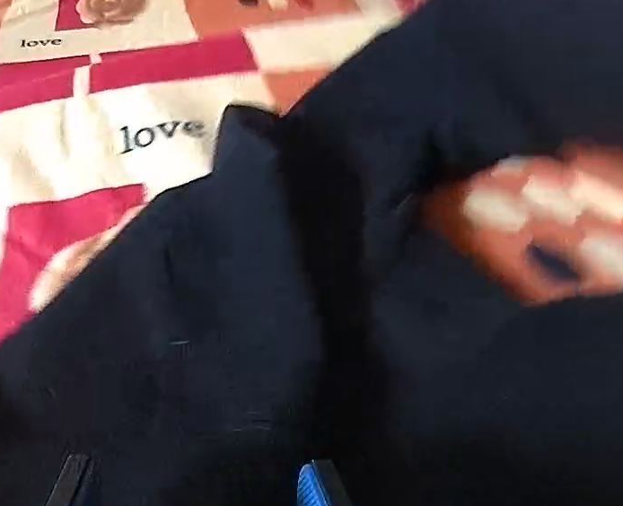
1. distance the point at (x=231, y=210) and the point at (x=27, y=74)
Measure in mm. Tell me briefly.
About 497 mm.
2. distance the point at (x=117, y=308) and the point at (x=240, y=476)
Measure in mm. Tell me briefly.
About 80 mm.
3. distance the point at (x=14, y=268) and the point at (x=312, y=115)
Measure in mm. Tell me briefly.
About 172 mm.
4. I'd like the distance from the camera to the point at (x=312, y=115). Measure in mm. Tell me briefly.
Roughly 264 mm from the viewpoint.
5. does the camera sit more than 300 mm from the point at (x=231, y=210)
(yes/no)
No
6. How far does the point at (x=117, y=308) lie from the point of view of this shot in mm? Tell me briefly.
Estimated at 185 mm.
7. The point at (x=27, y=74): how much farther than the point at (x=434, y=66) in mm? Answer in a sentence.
The gap is 306 mm.
